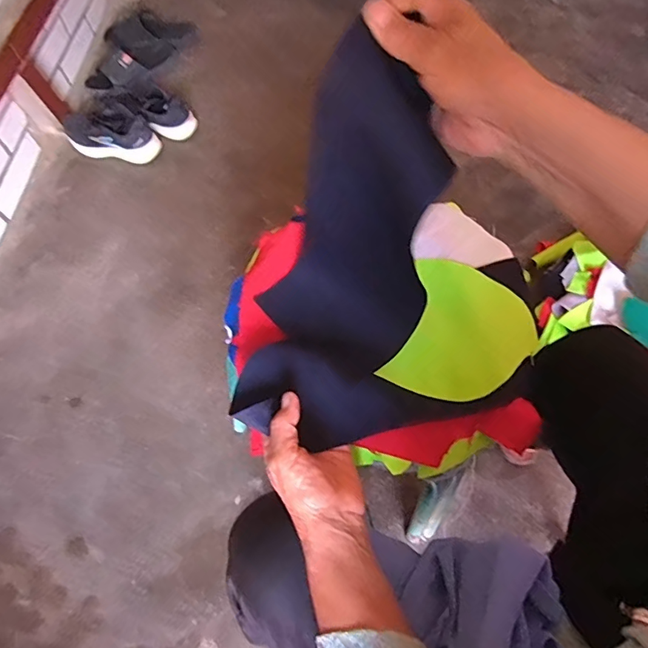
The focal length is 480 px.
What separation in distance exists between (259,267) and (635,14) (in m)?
1.617

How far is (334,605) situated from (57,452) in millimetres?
710

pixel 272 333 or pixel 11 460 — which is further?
pixel 11 460

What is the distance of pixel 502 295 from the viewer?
0.487 metres

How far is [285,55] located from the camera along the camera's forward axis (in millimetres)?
1341

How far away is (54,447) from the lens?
85.2cm

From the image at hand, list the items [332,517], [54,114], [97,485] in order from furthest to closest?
[54,114], [97,485], [332,517]

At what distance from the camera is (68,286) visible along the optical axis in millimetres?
1005

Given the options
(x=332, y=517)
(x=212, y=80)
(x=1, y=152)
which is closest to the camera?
(x=332, y=517)

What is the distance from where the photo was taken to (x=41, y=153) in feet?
3.892

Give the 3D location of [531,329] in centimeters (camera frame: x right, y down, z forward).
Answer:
(20.7, 0.6, 47.7)

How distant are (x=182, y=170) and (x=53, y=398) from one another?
0.617 meters

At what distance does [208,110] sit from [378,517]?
1.095m

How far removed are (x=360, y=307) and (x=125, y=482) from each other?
620 millimetres

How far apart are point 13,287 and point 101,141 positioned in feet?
1.324

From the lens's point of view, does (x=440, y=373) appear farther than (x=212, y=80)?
No

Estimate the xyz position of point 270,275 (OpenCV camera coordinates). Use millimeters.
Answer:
(-57, -52, 511)

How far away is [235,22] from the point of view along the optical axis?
1452 millimetres

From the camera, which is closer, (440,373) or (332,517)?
(332,517)

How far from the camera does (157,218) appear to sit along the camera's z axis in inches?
43.60

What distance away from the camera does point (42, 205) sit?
1.113m

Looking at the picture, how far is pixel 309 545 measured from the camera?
35.0 centimetres

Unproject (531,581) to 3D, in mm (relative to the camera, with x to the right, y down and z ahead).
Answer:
(149, 185, 342)
